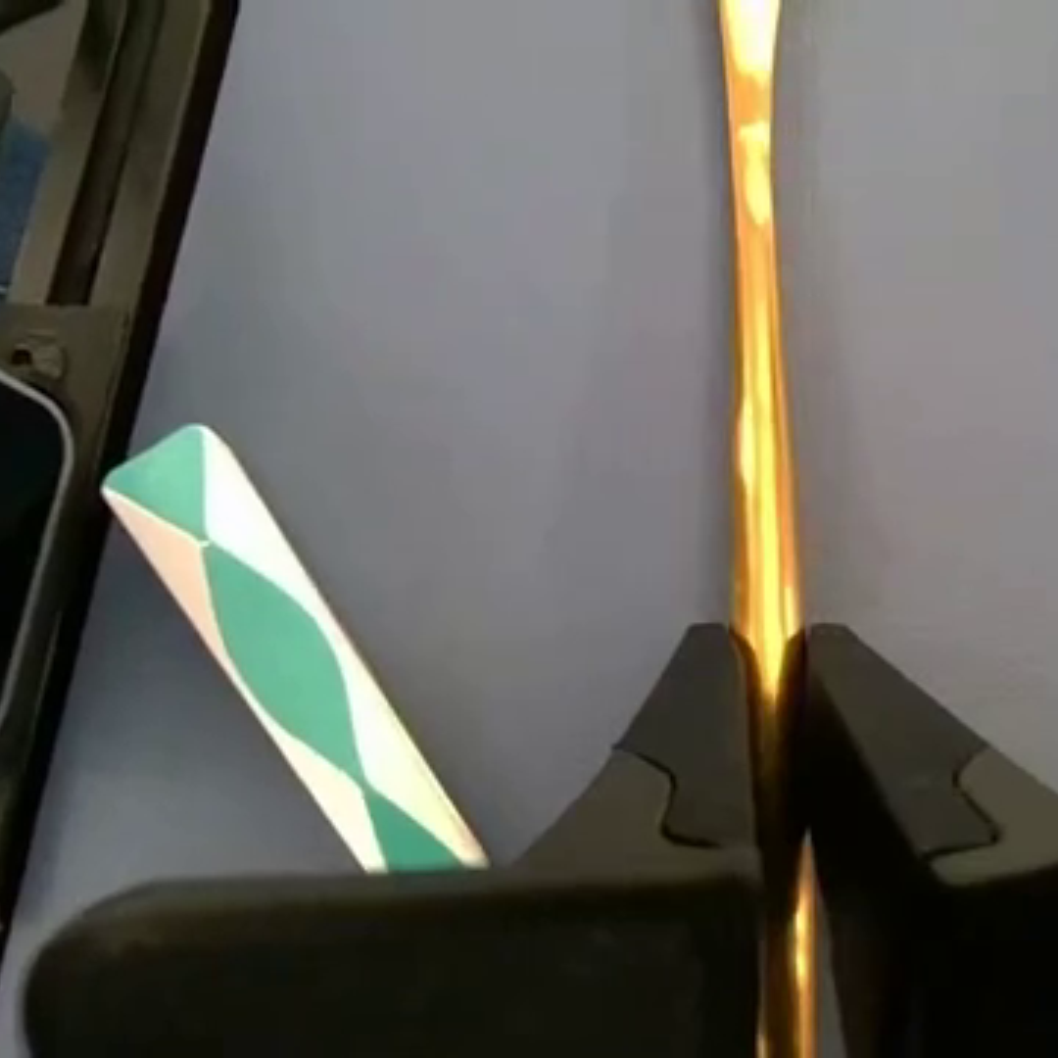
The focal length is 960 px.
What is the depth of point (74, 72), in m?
0.144
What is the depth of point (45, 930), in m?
0.112
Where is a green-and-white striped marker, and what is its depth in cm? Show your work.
Location: (289, 662)
Edge pixels: (247, 701), (347, 634)
Size in the image = √((347 − 247)² + (701 − 634)²) = 120 px
Real size ≈ 1.3 cm
Distance = focal length × real size / size in the image = 960 × 1.3 / 120 = 10.4 cm
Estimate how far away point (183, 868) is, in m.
0.113
